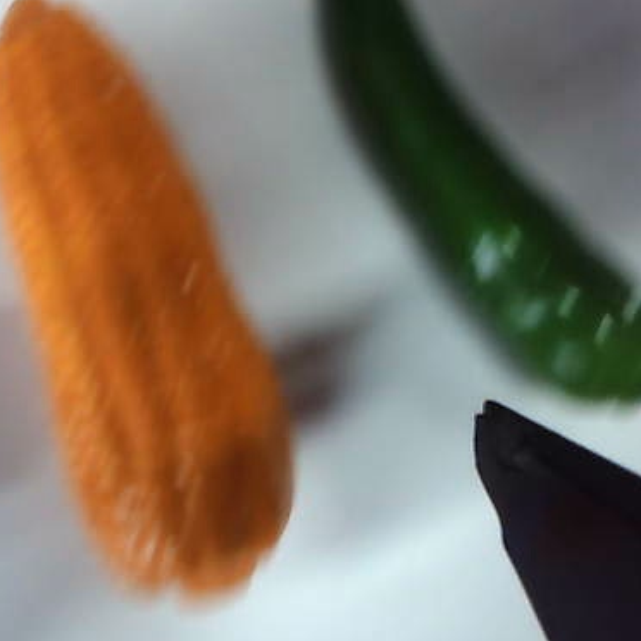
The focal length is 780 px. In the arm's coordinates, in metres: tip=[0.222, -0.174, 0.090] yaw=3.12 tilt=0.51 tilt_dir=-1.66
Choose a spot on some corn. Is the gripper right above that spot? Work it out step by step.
Corn: at (138, 374)
Going straight down, the gripper lands at: (215, 427)
Offset right in the image ≈ -0.014 m
Offset up in the image ≈ 0.011 m
Image right, in the arm's axes = (cos(yaw), sin(yaw)) = (cos(3.12), sin(3.12)) = (-1.000, 0.022)
Image up, in the arm's axes = (-sin(yaw), cos(yaw)) = (-0.022, -1.000)
Move = offset right × image right + offset up × image up = -0.014 × (-1.000, 0.022) + 0.011 × (-0.022, -1.000) = (0.014, -0.011) m
Target = tip + move = (0.222, -0.174) + (0.014, -0.011) = (0.236, -0.185) m
Length of the move = √(0.014² + (-0.011)²) = 0.018 m
Lined up (within 0.02 m)? 0.018 < 0.02, so yes
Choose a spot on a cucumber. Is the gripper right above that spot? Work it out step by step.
Cucumber: at (466, 204)
Going straight down, the gripper lands at: (215, 427)
Offset right in the image ≈ 0.060 m
Offset up in the image ≈ 0.050 m
Image right, in the arm's axes = (cos(yaw), sin(yaw)) = (cos(3.12), sin(3.12)) = (-1.000, 0.022)
Image up, in the arm's axes = (-sin(yaw), cos(yaw)) = (-0.022, -1.000)
Move = offset right × image right + offset up × image up = 0.060 × (-1.000, 0.022) + 0.050 × (-0.022, -1.000) = (-0.061, -0.049) m
Target = tip + move = (0.222, -0.174) + (-0.061, -0.049) = (0.161, -0.223) m
Length of the move = √((-0.061)² + (-0.049)²) = 0.078 m
Lined up (within 0.02 m)? 0.078 ≥ 0.02, so no
